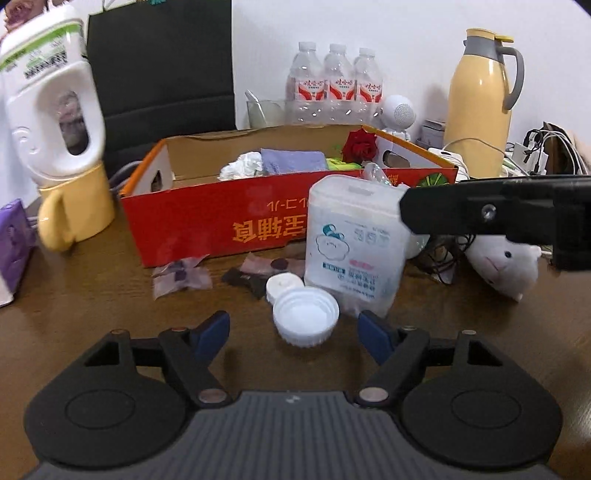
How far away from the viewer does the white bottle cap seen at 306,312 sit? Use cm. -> 16.1 cm or so.
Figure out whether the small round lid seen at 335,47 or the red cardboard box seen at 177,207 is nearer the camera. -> Closer: the red cardboard box
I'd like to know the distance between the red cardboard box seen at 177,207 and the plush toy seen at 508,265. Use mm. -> Straight line: 259 mm.
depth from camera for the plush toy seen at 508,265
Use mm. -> It's roughly 163 mm from the lens.
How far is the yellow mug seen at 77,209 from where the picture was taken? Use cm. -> About 23.7 cm from the camera.
